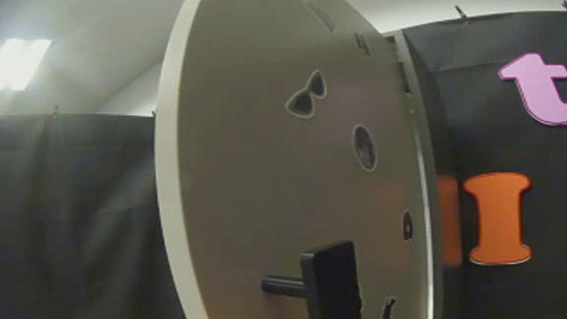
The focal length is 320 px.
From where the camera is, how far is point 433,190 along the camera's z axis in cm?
30.6

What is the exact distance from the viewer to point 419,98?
1.032ft

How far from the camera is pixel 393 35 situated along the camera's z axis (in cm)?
32.5

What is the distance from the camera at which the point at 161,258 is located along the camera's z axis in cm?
145.8

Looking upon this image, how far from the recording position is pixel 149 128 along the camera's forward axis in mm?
1553

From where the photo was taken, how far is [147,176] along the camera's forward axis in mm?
1498

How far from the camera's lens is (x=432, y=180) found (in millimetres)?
307

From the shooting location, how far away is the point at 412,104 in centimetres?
32.4
